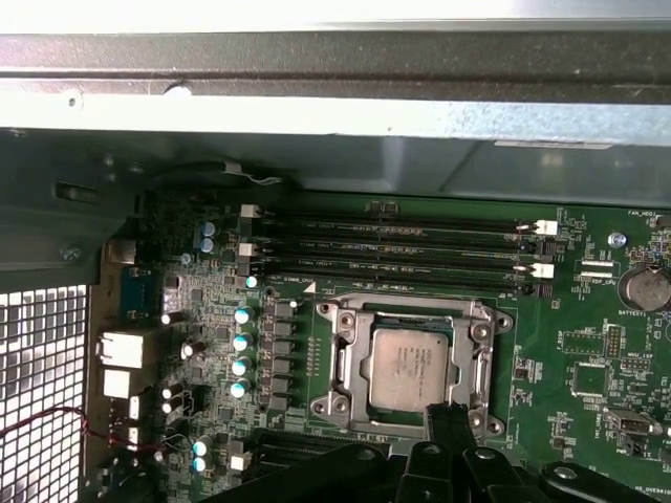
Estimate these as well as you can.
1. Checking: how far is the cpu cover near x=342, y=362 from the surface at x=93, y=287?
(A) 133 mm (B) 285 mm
A
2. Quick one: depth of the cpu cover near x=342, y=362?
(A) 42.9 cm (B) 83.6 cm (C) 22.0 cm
C
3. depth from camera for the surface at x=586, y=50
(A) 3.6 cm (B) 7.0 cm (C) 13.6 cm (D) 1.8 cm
B
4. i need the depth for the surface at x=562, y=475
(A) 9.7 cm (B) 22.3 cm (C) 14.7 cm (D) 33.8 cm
A
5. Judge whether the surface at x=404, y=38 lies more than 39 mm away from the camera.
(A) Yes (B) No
A
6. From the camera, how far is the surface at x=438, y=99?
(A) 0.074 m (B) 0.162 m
A
